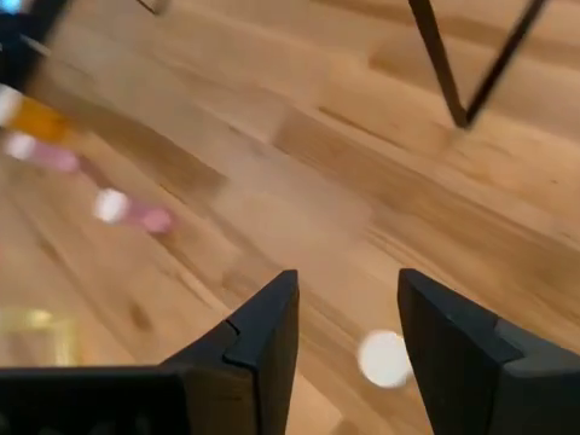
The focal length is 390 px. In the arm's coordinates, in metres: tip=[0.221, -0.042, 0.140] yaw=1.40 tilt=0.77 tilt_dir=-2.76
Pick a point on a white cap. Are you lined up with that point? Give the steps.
White cap: pixel (383, 355)
Where the gripper would land, going straight down: (450, 309)
Error right in the image: about -0.045 m
Error up in the image: about -0.030 m
Image right, in the arm's axes = (cos(yaw), sin(yaw)) = (cos(1.40), sin(1.40)) = (0.170, 0.985)
Image up, in the arm's axes = (-sin(yaw), cos(yaw)) = (-0.985, 0.170)
Move = error right * image right + error up * image up = -0.045 * (0.170, 0.985) + (-0.030) * (-0.985, 0.170) = (0.022, -0.049) m
Goal = tip + move = (0.221, -0.042) + (0.022, -0.049) = (0.243, -0.091) m
Distance to move = sqrt(0.022^2 + (-0.049)^2) = 0.054 m
Lined up (within 0.02 m)? 0.054 >= 0.02, so no
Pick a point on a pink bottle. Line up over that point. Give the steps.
Pink bottle: pixel (25, 149)
Where the gripper would land, going straight down: (450, 309)
Error right in the image: about -0.407 m
Error up in the image: about 0.168 m
Image right, in the arm's axes = (cos(yaw), sin(yaw)) = (cos(1.40), sin(1.40)) = (0.170, 0.985)
Image up, in the arm's axes = (-sin(yaw), cos(yaw)) = (-0.985, 0.170)
Move = error right * image right + error up * image up = -0.407 * (0.170, 0.985) + 0.168 * (-0.985, 0.170) = (-0.235, -0.372) m
Goal = tip + move = (0.221, -0.042) + (-0.235, -0.372) = (-0.014, -0.414) m
Distance to move = sqrt((-0.235)^2 + (-0.372)^2) = 0.440 m
Already lined up (within 0.02 m)? 0.440 >= 0.02, so no
